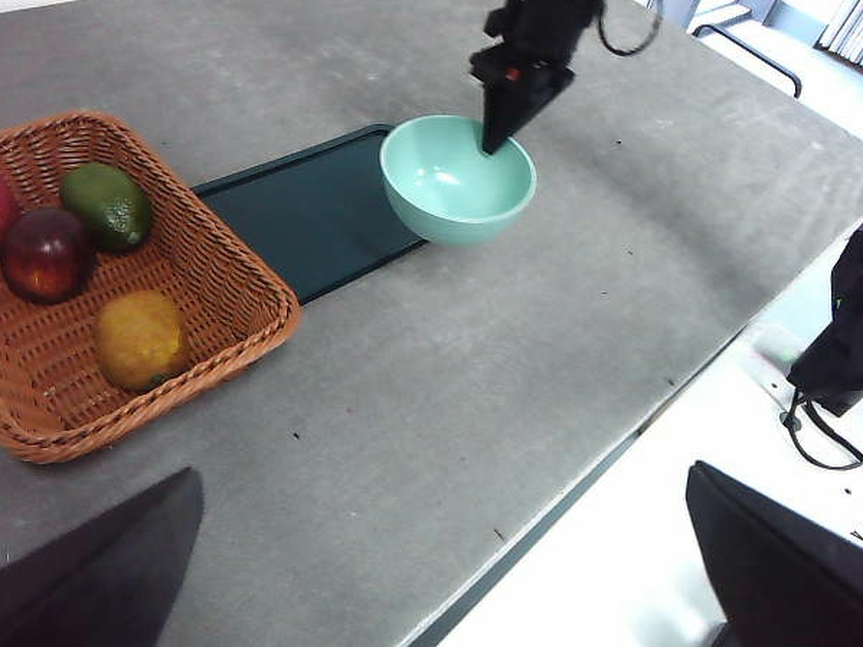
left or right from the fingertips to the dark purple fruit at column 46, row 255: Left
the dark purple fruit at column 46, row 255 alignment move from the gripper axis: 27.5 centimeters to the left, then 4.3 centimeters down
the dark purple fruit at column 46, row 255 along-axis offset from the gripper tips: 33.3 centimeters
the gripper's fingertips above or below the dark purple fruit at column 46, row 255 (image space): Below
